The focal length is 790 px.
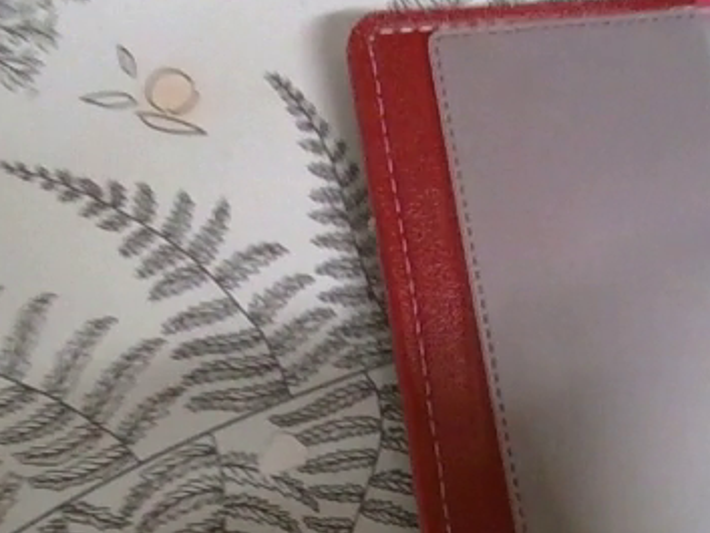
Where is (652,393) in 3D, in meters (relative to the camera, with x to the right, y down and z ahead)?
(0.044, 0.019, 0.120)

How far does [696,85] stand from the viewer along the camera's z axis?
5.04 inches

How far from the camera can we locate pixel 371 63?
0.399ft

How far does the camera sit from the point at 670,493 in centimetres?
11.9

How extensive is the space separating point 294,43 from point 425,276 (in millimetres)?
42

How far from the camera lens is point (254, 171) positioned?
0.121 m

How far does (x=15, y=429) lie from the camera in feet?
0.366

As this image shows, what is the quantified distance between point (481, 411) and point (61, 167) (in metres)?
0.074

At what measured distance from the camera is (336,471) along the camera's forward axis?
0.117 metres

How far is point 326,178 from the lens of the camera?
0.123 meters

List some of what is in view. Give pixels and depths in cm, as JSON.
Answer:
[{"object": "wallet", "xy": [431, 415], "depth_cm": 11.7}]

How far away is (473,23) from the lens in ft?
0.405

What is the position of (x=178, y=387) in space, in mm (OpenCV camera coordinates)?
(-27, 18, 116)

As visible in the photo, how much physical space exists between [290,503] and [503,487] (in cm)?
3.2

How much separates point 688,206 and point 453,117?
0.039 metres
